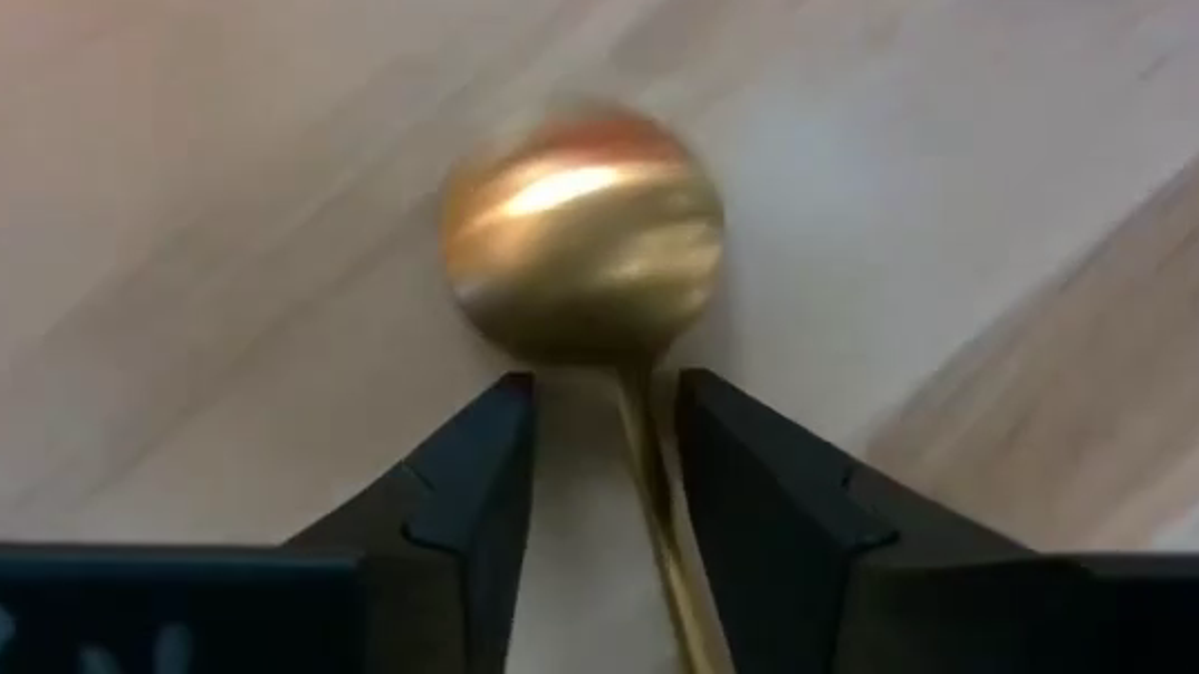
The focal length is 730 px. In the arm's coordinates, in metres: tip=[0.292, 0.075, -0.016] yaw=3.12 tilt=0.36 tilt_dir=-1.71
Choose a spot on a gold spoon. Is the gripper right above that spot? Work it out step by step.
Gold spoon: at (590, 273)
Where the gripper would land: (616, 404)
Offset right in the picture ≈ -0.004 m
Offset up in the picture ≈ 0.020 m
Picture right, in the arm's axes = (cos(yaw), sin(yaw)) = (cos(3.12), sin(3.12)) = (-1.000, 0.022)
Picture up, in the arm's axes = (-sin(yaw), cos(yaw)) = (-0.022, -1.000)
Move = offset right · picture right + offset up · picture up = -0.004 · (-1.000, 0.022) + 0.020 · (-0.022, -1.000) = (0.004, -0.020) m
Target = tip + move = (0.292, 0.075) + (0.004, -0.020) = (0.296, 0.055) m
Length of the move = √(0.004² + (-0.020)²) = 0.02040 m
Lined up (within 0.02 m)? 0.02040 ≥ 0.02, so no
